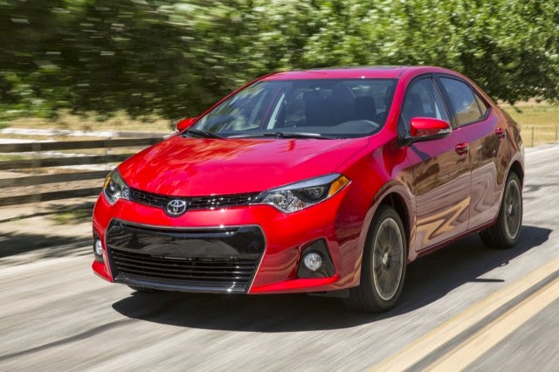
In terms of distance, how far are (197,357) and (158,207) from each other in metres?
1.00

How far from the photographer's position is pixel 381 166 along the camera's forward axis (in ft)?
19.9

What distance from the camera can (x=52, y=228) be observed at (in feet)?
38.9

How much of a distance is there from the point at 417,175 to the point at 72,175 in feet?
27.6

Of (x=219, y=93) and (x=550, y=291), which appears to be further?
(x=219, y=93)

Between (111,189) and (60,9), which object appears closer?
(111,189)

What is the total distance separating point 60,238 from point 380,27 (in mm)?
7632

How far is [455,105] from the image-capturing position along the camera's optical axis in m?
7.72

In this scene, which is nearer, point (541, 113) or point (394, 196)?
point (394, 196)

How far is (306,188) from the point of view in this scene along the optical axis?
18.4 ft

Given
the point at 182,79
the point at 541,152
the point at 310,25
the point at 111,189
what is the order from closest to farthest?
the point at 111,189 < the point at 182,79 < the point at 310,25 < the point at 541,152

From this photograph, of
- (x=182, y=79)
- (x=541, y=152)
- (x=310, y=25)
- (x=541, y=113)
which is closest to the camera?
(x=182, y=79)

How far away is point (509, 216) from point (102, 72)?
4502 mm

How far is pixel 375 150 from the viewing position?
6.10m

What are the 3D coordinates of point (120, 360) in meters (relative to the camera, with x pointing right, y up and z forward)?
(-0.84, -0.92, 5.10)

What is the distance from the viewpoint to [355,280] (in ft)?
19.0

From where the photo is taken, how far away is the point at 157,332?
18.7 ft

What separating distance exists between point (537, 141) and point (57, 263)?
27.7 m

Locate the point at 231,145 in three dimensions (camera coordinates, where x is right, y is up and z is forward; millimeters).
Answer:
(-319, 267, 6352)

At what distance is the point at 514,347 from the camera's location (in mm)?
5281

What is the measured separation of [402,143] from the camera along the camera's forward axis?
253 inches

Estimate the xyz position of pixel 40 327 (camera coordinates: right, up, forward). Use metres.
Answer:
(-1.46, -0.87, 5.89)

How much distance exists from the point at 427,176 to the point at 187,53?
4.60 metres
